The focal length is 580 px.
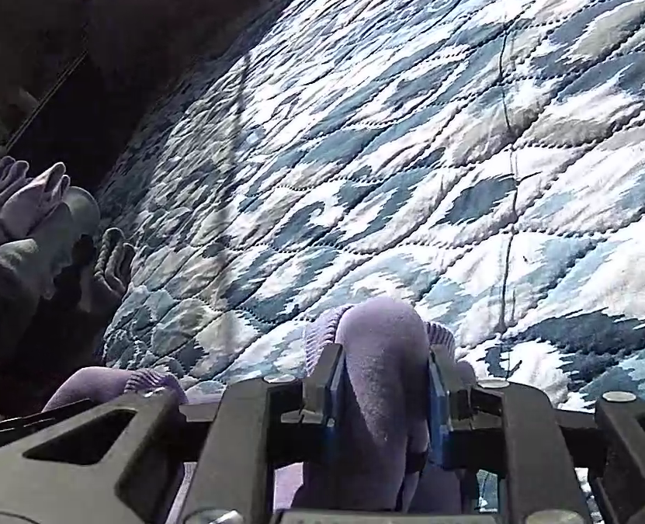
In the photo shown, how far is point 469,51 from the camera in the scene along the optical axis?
31.5 cm

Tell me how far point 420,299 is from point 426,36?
0.221 m

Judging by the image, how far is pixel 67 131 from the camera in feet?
4.792

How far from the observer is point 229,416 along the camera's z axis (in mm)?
85

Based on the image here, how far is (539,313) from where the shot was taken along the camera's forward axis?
18.4 cm

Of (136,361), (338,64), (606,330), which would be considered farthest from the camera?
(338,64)

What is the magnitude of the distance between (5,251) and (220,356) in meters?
0.266

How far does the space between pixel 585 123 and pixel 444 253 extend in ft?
0.264

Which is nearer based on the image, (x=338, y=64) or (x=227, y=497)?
(x=227, y=497)

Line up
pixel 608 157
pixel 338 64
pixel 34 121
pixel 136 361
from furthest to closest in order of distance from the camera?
1. pixel 34 121
2. pixel 338 64
3. pixel 136 361
4. pixel 608 157

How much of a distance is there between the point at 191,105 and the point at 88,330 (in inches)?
17.76

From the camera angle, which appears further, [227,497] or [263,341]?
[263,341]

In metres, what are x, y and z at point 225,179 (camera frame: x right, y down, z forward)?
(-0.084, -0.070, 0.489)

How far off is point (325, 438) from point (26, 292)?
444 millimetres

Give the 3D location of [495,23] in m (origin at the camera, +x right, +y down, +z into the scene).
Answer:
(0.101, -0.141, 0.310)

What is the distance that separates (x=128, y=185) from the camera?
825mm

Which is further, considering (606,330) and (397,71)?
(397,71)

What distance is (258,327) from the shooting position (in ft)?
1.013

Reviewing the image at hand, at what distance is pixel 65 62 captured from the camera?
1.713 metres

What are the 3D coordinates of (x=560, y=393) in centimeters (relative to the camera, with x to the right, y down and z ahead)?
(7.0, 4.0, 16.0)

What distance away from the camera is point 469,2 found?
0.354 m

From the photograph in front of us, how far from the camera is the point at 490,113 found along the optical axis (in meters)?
0.264

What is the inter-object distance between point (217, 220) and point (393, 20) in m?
0.215
